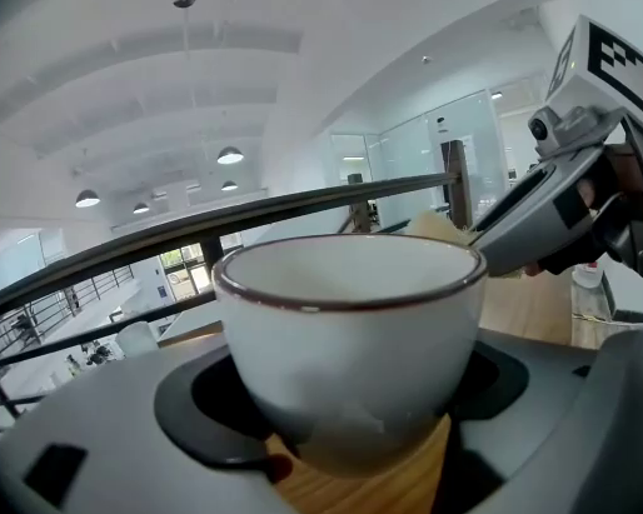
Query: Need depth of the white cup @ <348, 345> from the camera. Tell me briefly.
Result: Roughly 4.3 centimetres.
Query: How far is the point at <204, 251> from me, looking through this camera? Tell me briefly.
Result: It's roughly 51.9 centimetres from the lens.
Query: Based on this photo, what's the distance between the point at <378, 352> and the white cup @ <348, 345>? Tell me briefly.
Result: I'd say 0.8 centimetres.
